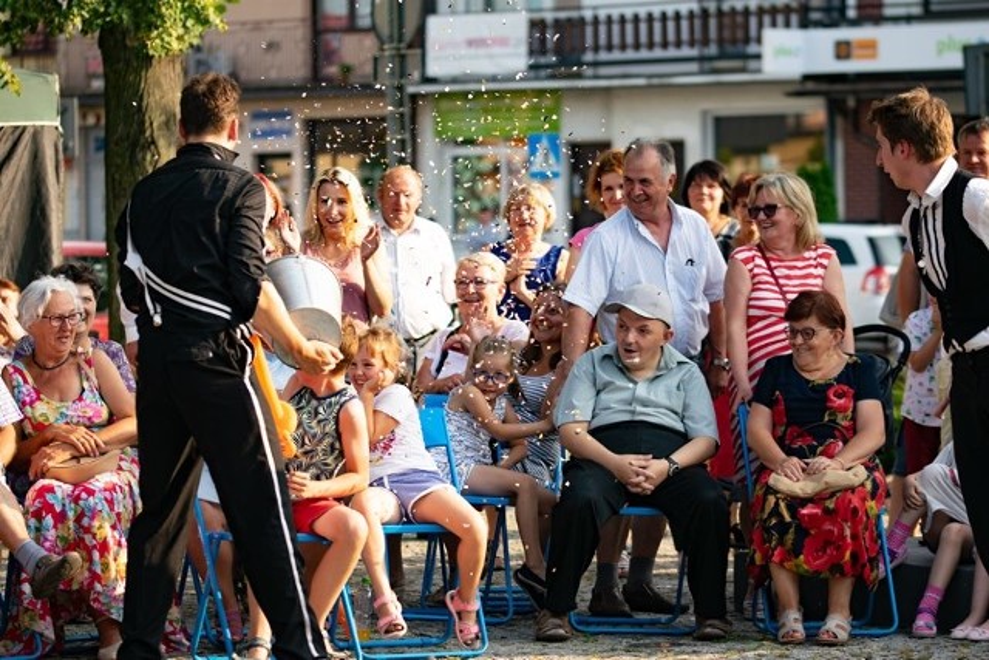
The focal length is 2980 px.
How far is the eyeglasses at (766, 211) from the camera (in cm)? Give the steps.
Edge pixels: (747, 209), (781, 207)
Real size ~ 15.3 cm
Apparent size = sqrt((781 - 747)**2 + (209 - 207)**2) = 34 px
Depth = focal length * real size / apparent size = 2980 * 15.3 / 34 = 1341.0 cm
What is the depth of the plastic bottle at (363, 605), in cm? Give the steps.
Edge pixels: (361, 577), (365, 640)
Real size ~ 27.2 cm
Apparent size = sqrt((365 - 361)**2 + (640 - 577)**2) = 63 px
Depth = focal length * real size / apparent size = 2980 * 27.2 / 63 = 1286.6 cm
